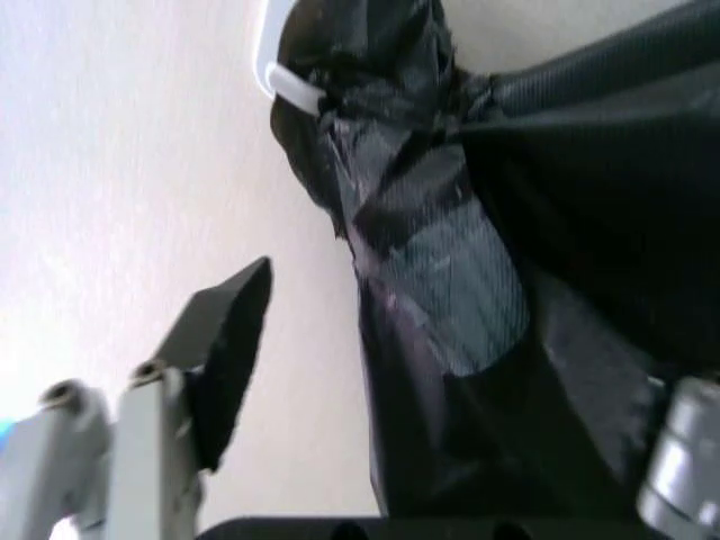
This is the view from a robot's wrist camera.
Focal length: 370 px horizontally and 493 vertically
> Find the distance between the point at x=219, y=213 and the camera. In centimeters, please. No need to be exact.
22 centimeters
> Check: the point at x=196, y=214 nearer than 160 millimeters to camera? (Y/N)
N
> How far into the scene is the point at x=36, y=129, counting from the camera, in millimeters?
260 millimeters
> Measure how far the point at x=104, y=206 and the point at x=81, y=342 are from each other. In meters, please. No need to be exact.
0.16 meters
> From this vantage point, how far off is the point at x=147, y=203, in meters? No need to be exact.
0.25 meters
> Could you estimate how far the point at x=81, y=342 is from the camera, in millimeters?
363 millimeters
